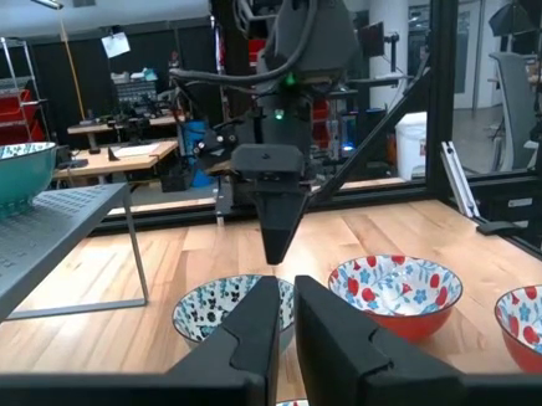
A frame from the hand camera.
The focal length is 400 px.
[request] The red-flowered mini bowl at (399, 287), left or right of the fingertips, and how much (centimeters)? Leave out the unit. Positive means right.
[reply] 14.6
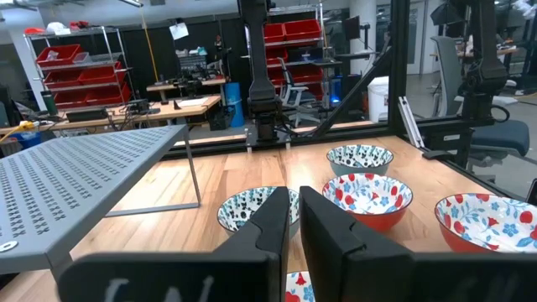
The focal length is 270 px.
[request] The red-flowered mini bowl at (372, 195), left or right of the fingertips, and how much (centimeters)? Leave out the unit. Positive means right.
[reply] 14.8
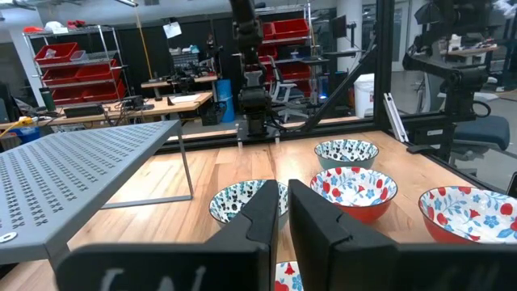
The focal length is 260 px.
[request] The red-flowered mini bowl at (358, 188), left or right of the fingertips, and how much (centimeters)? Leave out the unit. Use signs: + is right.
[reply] 14.8
